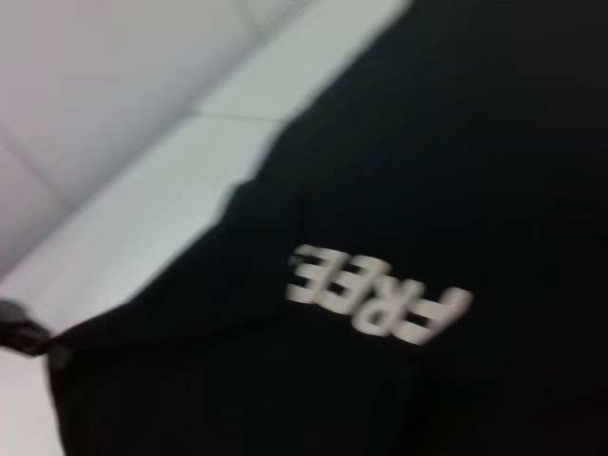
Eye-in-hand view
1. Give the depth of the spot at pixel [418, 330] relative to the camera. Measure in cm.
Approximately 37.0 cm.
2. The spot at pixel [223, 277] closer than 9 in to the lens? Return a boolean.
False
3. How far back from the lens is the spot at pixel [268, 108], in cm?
Roughly 75.1 cm.
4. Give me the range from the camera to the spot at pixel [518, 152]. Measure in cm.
Maybe 45.0 cm.
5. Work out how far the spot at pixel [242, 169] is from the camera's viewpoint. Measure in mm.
It's roughly 661 mm from the lens.
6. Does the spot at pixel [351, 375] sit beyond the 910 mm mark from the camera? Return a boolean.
False
